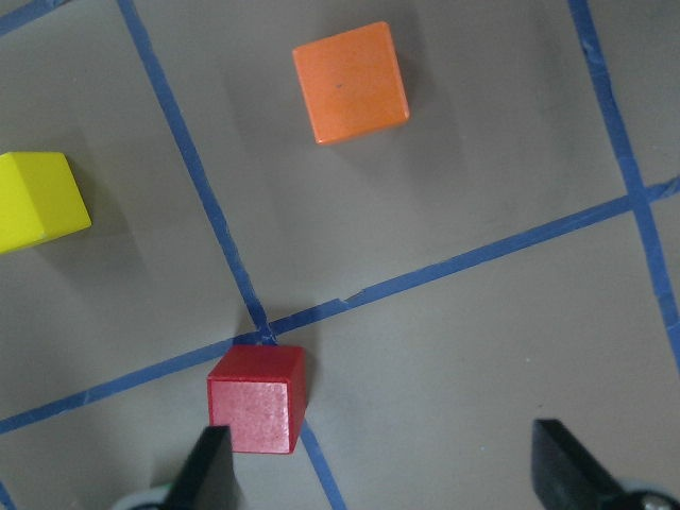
gap fingertips the red block - 137 mm
